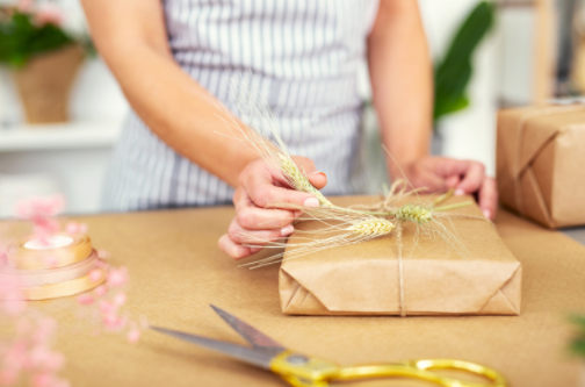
[INFO] object length the brown kraft paper wrapping at (420,274): 19.6 cm
[INFO] lens-to-beige ribbon at (62,288) distance: 73.4 cm
[INFO] the brown kraft paper wrapping at (420,274) depth: 66.0 cm
